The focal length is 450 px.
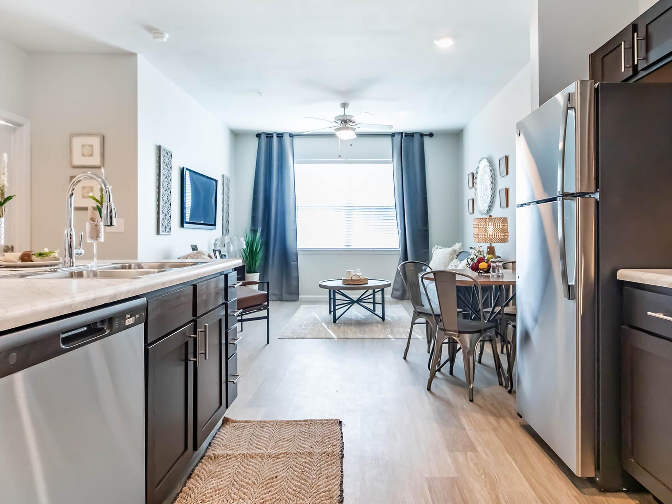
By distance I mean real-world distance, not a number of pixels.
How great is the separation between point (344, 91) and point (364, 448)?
3860 millimetres

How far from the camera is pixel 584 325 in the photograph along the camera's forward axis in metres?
1.85

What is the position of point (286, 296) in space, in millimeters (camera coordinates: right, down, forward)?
(-755, 683, 7095)

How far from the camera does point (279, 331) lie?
4988 millimetres

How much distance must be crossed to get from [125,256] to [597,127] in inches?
147

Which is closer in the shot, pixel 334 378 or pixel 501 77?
pixel 334 378

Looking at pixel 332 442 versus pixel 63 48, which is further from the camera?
pixel 63 48

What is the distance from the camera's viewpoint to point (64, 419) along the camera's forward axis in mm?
1053

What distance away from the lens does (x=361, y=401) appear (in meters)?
2.89

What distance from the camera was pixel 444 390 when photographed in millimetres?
3063

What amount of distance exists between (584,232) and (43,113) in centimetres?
440

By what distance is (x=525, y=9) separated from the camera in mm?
3146

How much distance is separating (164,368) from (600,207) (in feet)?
5.92

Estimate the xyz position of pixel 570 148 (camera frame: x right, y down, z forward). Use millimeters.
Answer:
(990, -437, 1860)

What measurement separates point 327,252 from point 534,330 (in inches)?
203

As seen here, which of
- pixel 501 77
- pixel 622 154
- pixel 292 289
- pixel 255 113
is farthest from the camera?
pixel 292 289

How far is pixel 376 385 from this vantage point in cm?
318

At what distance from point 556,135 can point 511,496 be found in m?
1.53

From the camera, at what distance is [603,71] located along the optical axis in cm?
238

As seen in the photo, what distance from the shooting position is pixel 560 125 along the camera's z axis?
6.27ft

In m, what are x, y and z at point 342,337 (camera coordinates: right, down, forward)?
(0.07, 0.87, 4.63)

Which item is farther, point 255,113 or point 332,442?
point 255,113

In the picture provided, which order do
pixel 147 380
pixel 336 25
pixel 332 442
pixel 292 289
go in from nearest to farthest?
pixel 147 380 → pixel 332 442 → pixel 336 25 → pixel 292 289
